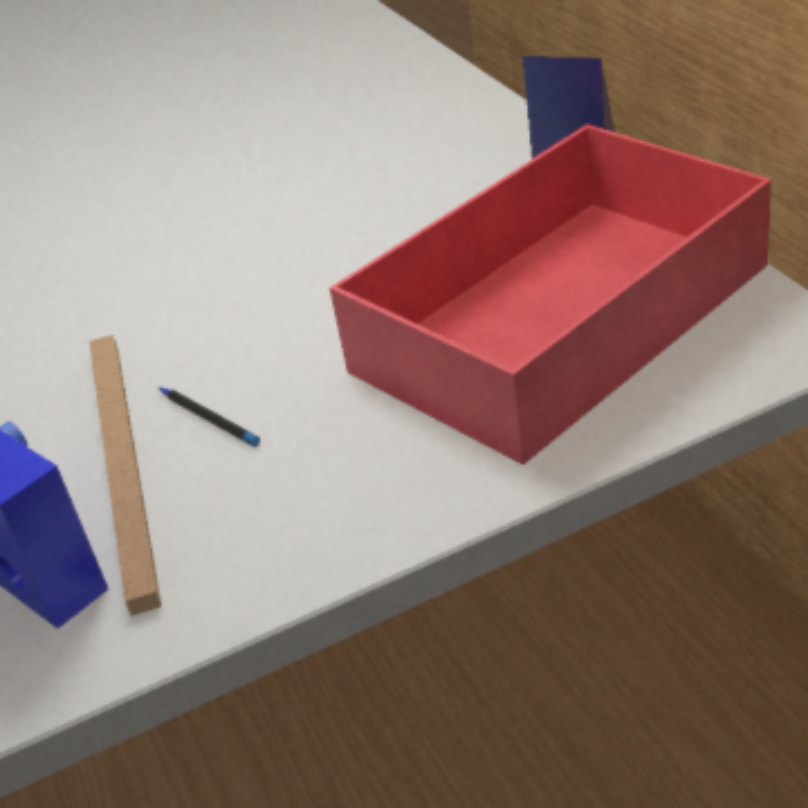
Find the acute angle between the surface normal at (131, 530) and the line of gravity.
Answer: ~1°.
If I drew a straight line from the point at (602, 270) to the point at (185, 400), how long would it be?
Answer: ~0.301m.
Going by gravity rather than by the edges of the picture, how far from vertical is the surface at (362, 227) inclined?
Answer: ~90°.
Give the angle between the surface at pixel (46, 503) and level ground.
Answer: ~90°.
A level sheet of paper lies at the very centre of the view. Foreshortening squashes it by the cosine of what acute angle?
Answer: ~52°.
